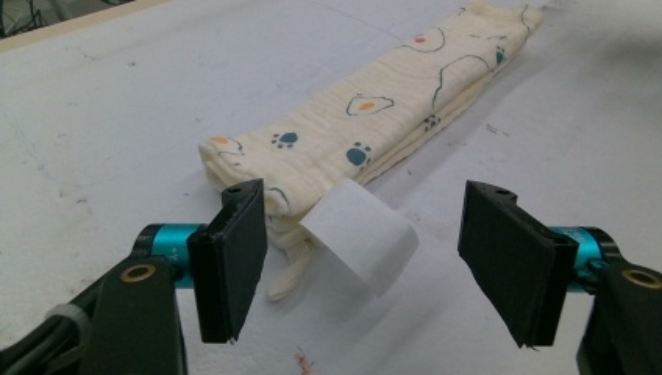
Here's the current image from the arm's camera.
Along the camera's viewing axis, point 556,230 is 78 millimetres out.
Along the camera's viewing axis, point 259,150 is 183 millimetres out.
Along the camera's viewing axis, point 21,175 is 199 millimetres out.
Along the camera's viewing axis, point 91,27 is 319 millimetres out.
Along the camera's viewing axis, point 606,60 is 296 millimetres out.
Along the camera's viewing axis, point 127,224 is 178 millimetres out.
